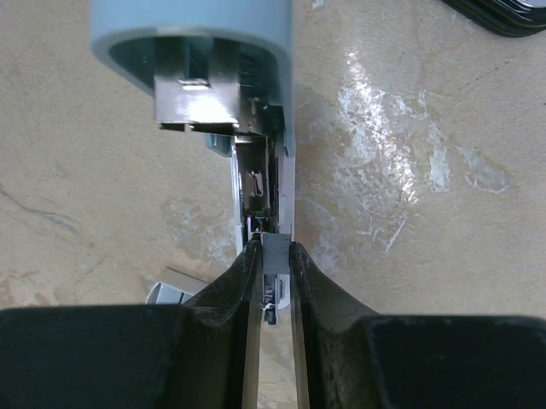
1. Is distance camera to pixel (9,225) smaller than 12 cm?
No
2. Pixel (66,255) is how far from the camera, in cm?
I'd say 19.5 cm.
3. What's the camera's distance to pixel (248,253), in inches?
Around 4.9 in.
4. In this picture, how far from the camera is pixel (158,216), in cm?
Around 17.9 cm.
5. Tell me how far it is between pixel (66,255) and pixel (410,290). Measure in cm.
Close to 19.9 cm.
